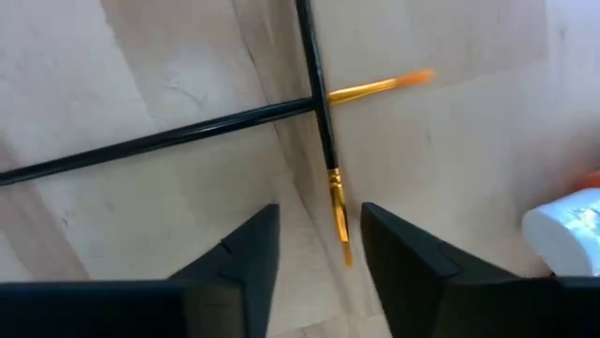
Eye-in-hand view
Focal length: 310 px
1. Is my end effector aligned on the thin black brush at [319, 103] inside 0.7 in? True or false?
False.
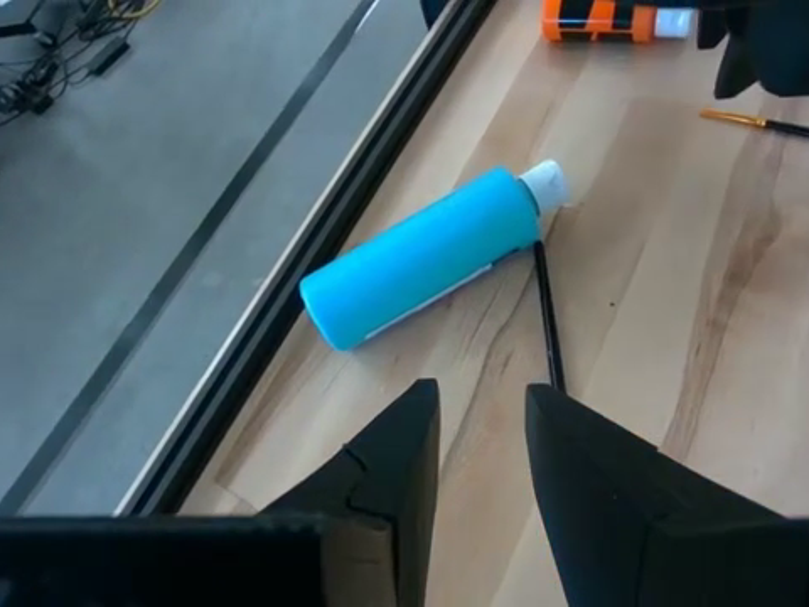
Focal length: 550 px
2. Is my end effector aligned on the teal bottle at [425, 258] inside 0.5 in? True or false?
False.
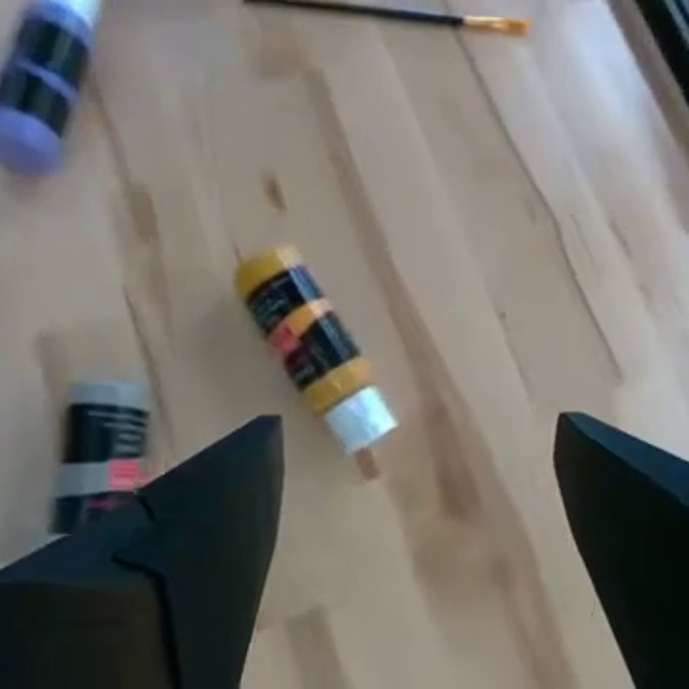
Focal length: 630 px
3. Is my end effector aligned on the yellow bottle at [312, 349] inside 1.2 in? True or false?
False.
